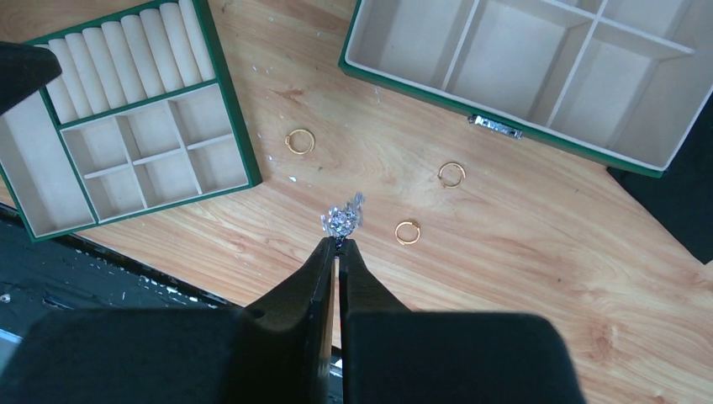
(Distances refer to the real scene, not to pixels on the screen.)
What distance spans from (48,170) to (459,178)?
365 millimetres

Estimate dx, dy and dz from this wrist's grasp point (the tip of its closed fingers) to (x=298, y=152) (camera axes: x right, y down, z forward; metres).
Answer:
(-0.040, -0.060, 0.160)

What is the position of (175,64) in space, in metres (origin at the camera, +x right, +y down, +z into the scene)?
(-0.141, -0.107, 0.284)

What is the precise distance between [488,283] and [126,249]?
0.341 meters

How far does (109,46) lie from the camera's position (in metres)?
0.283

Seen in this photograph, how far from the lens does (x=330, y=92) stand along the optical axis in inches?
11.73

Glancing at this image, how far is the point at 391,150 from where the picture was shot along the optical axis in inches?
12.03

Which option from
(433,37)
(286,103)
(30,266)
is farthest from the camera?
(30,266)

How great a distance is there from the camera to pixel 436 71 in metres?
0.283

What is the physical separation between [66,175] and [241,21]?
8.29 inches

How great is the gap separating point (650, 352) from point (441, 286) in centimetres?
20.4

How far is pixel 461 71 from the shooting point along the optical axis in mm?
281

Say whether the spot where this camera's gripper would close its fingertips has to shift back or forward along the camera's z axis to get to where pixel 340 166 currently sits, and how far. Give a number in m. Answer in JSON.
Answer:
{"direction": "forward", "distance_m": 0.163}

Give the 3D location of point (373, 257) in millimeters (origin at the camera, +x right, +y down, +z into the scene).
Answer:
(19, 53, 329)

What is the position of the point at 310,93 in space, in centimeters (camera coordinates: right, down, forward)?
(-3.5, -8.8, 29.9)

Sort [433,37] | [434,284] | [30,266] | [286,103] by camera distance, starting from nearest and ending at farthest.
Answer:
1. [433,37]
2. [286,103]
3. [434,284]
4. [30,266]

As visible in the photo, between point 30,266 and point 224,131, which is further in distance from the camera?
point 30,266

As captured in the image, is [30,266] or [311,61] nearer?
[311,61]

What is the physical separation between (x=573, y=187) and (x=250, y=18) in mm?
300

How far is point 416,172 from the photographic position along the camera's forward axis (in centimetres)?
30.9

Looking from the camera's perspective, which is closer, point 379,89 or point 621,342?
point 379,89

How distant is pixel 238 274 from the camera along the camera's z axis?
342mm

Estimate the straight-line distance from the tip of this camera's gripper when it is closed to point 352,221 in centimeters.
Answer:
1.4

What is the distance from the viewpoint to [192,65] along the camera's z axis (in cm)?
28.3

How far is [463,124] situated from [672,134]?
0.135 m

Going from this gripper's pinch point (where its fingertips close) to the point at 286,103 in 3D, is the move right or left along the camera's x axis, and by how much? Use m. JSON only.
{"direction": "left", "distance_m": 0.050}

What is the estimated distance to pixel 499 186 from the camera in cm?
30.7
